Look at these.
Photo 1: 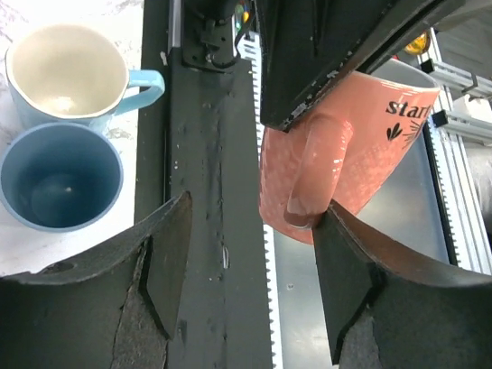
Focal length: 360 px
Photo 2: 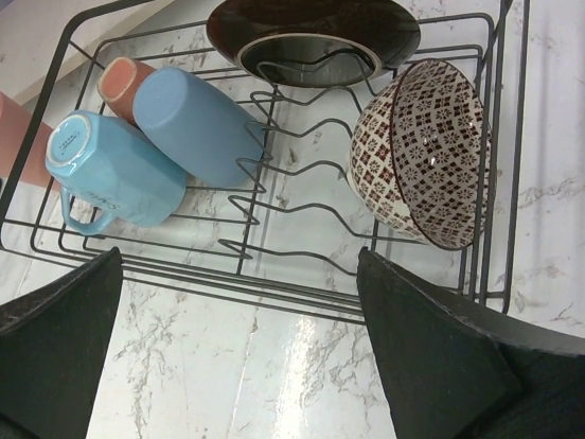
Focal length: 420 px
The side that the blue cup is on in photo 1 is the left.
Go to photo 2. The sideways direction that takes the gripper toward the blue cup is left.
